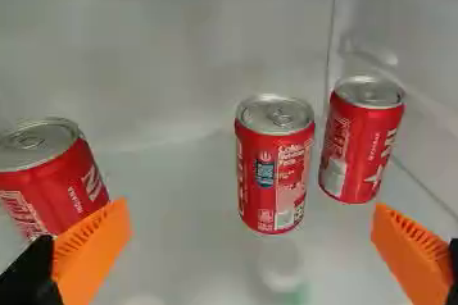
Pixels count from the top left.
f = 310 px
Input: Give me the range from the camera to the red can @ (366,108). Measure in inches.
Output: 8.8 inches.
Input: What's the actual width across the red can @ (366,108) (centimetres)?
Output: 5.3 centimetres.
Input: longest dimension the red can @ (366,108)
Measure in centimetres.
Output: 10.9 centimetres.
